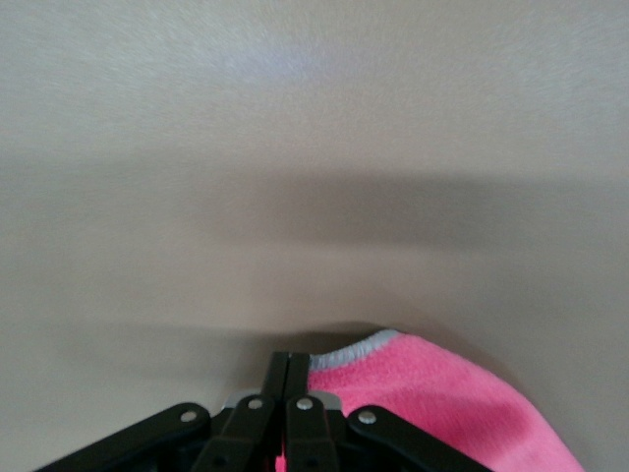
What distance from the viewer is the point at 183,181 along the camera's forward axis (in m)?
0.154

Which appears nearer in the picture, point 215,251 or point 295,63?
point 295,63

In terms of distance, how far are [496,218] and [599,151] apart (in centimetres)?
4.7

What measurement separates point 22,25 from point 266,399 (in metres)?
0.158

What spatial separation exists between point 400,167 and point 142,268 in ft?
0.386

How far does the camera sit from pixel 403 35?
0.456ft

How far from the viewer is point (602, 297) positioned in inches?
6.69

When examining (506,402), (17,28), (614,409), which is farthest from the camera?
(614,409)

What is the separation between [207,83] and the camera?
0.143 m

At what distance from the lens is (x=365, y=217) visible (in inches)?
6.26

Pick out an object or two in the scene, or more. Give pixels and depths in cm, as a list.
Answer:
- pink cloth (452,407): 16.4 cm

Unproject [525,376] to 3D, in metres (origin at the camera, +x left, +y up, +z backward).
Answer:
(-0.100, -0.067, -0.182)

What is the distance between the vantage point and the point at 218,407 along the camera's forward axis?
0.610 ft

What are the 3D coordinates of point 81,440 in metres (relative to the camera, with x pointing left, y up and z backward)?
(0.120, -0.103, -0.192)

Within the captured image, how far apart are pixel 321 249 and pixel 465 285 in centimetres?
6.6

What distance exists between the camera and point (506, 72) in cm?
14.3

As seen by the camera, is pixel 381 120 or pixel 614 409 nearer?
pixel 381 120

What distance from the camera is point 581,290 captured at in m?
0.169
